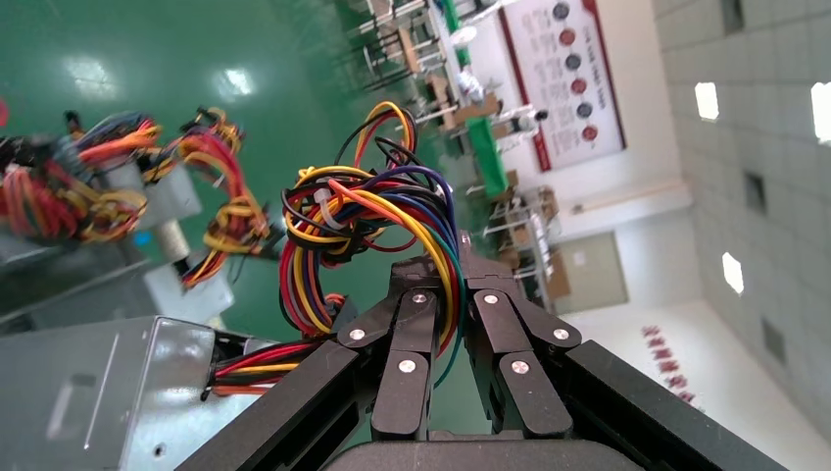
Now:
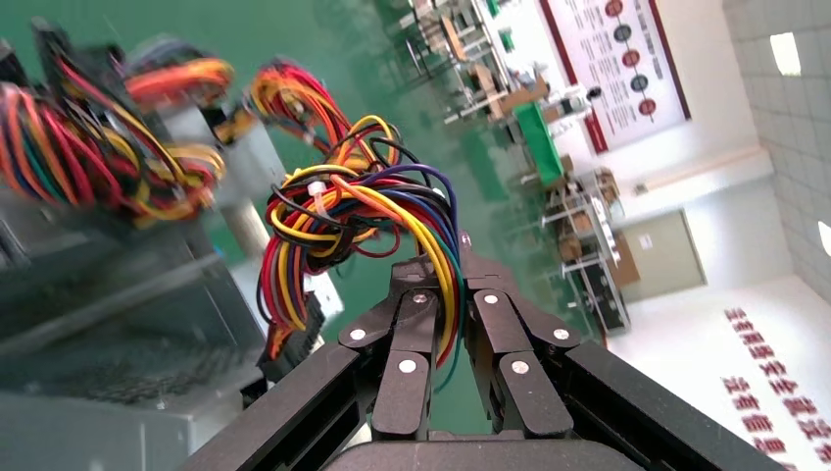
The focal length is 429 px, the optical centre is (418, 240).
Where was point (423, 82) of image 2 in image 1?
[378, 88]
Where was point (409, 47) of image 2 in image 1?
[365, 53]
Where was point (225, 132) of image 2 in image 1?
[151, 176]
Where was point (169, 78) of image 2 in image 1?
[112, 146]
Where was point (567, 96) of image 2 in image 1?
[517, 115]
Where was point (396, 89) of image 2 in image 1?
[350, 92]
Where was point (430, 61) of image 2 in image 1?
[386, 69]
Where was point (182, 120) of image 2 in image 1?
[120, 172]
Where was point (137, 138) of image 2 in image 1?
[88, 197]
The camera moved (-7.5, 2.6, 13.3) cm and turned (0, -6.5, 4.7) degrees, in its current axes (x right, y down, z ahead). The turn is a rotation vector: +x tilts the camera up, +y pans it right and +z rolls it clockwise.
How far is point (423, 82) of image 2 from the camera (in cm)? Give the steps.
Same point in image 1: (378, 88)
Lens distortion: small
With the camera's turn undone = (378, 88) rotated by (0, 6.5, -4.7) degrees = (414, 91)
Shift in x = 414 - 423 = -9 px, too small to triangulate
Depth by eye ~ 399.5 cm
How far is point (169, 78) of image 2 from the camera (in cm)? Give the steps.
Same point in image 1: (112, 146)
Lens distortion: small
With the camera's turn undone = (112, 146) rotated by (0, 6.5, -4.7) degrees = (174, 174)
Shift in y = 174 - 78 = 96 px
Pixels from centre = 174 - 240 = -66 px
Depth = (focal length * move down - pixels from centre * move ahead) / shift = (429 * 2.6 - (-66) * 13.3) / 96 = (1115.4 - (-877.8)) / 96 = 1993.2 / 96 = 20.8 cm
